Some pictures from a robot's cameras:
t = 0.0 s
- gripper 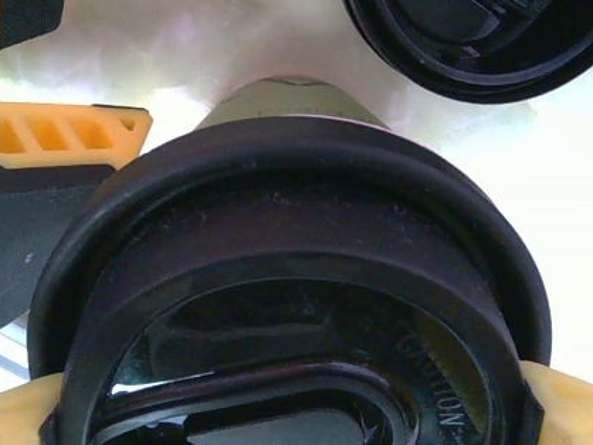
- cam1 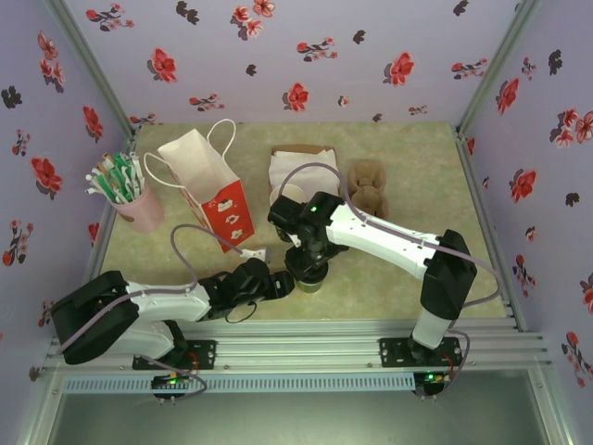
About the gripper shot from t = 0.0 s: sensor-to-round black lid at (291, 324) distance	8 cm
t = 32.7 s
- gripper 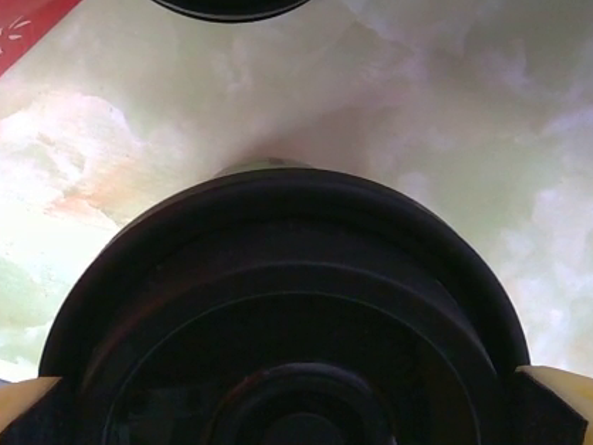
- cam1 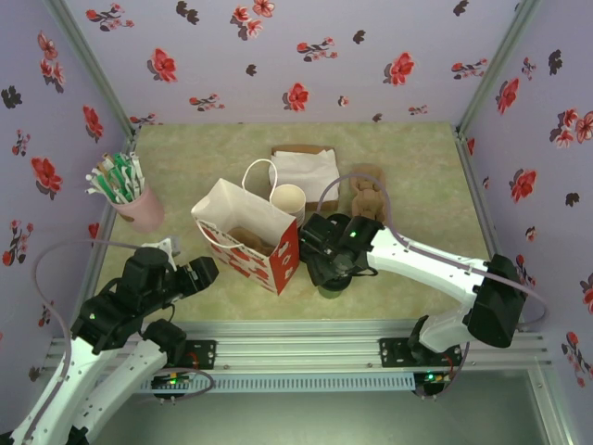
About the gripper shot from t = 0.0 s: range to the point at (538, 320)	9 cm
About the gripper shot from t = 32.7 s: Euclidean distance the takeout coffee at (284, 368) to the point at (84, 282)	4 cm
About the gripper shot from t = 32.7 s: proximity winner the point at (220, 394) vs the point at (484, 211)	the point at (220, 394)
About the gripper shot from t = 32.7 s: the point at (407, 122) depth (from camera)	20 cm
